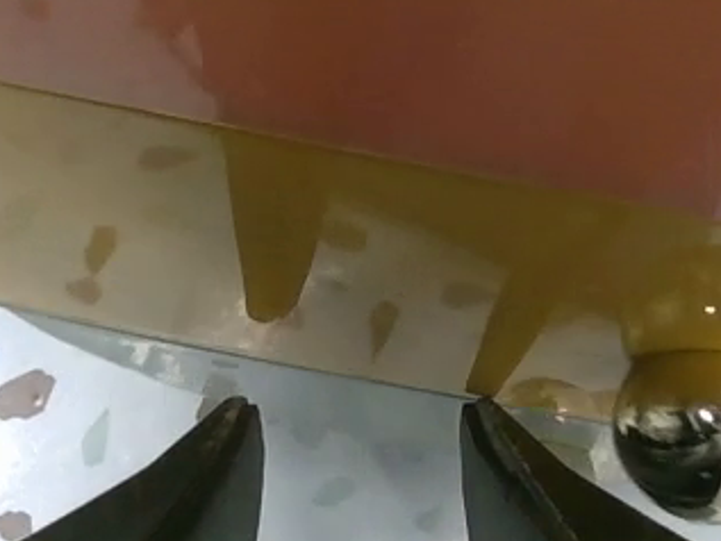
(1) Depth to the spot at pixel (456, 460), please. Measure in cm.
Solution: I'd say 24.0 cm.
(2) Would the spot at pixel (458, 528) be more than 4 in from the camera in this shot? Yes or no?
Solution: Yes.
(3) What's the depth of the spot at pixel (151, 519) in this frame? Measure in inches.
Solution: 3.6 in from the camera.
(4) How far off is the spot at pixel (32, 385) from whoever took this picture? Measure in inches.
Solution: The camera is 9.4 in from the spot at pixel (32, 385).
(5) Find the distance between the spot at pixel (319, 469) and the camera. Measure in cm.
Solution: 23.7 cm.
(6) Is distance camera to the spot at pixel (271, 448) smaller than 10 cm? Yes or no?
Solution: No.
